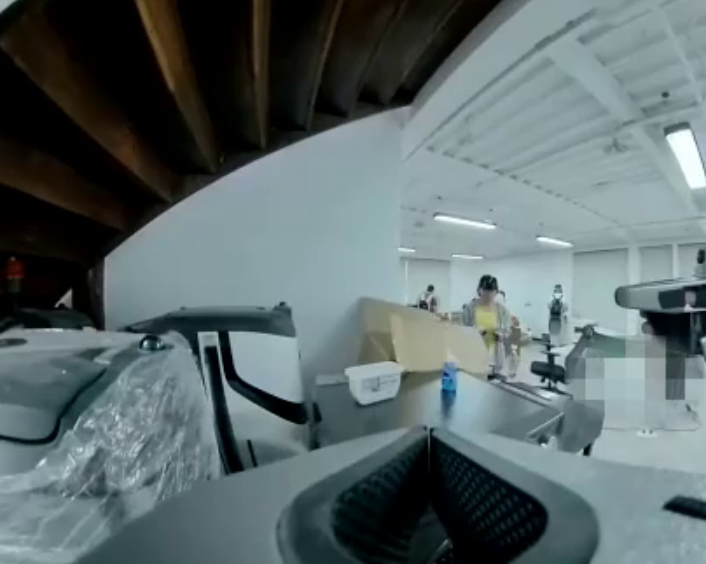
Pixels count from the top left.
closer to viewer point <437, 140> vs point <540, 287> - Point <437, 140>.
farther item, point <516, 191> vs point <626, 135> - Point <516, 191>.
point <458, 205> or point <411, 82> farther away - Point <458, 205>.
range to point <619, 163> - 169 cm.
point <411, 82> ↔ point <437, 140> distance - 86 cm.
